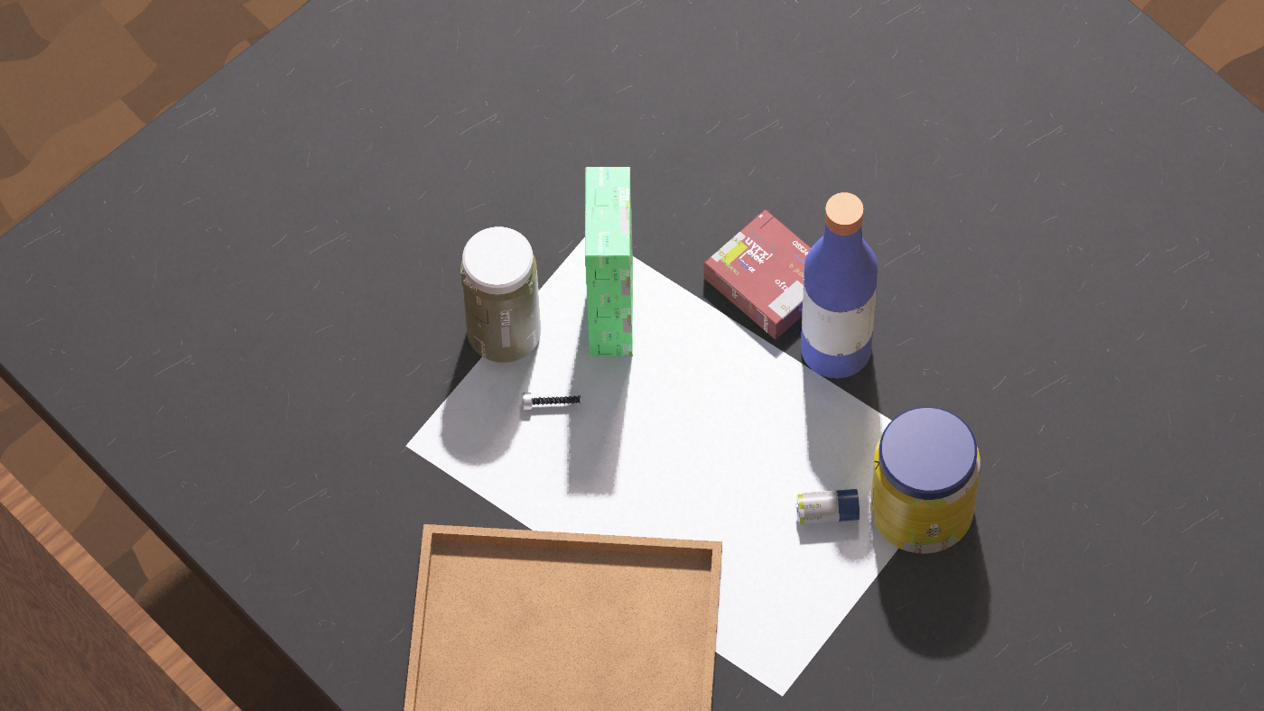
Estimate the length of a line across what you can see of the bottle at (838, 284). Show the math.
Physical size: about 5.9 cm
Edge pixels: (804, 282), (876, 287)
Apparent size = sqrt((876 - 804)^2 + (287 - 282)^2) = 72 px
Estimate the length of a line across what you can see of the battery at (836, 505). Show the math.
Physical size: about 5.2 cm
Edge pixels: (796, 508), (859, 504)
Apparent size = sqrt((859 - 796)^2 + (508 - 504)^2) = 63 px
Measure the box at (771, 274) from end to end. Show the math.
Physical size: about 8.4 cm
Edge pixels: (730, 239), (802, 301)
Apparent size = sqrt((802 - 730)^2 + (301 - 239)^2) = 95 px
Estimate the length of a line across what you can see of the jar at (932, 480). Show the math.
Physical size: about 8.4 cm
Edge pixels: (873, 475), (977, 484)
Apparent size = sqrt((977 - 873)^2 + (484 - 475)^2) = 104 px
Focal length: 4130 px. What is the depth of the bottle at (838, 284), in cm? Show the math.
Depth = focal length * physical size / apparent size = 4130 * 5.9 / 72 = 338.4 cm
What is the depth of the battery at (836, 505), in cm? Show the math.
Depth = focal length * physical size / apparent size = 4130 * 5.2 / 63 = 340.9 cm
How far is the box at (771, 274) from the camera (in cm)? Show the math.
Depth = focal length * physical size / apparent size = 4130 * 8.4 / 95 = 365.2 cm
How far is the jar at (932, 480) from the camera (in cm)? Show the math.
Depth = focal length * physical size / apparent size = 4130 * 8.4 / 104 = 333.6 cm
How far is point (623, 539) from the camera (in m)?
3.396
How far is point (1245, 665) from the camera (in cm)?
335.4
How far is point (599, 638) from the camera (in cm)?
337.0
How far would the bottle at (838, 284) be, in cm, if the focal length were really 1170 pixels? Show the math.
Depth = focal length * physical size / apparent size = 1170 * 5.9 / 72 = 95.9 cm
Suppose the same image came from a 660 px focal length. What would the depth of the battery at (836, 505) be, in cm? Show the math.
Depth = focal length * physical size / apparent size = 660 * 5.2 / 63 = 54.5 cm
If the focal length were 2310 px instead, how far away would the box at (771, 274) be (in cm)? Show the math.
Depth = focal length * physical size / apparent size = 2310 * 8.4 / 95 = 204.3 cm
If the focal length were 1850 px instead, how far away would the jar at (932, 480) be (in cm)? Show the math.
Depth = focal length * physical size / apparent size = 1850 * 8.4 / 104 = 149.4 cm
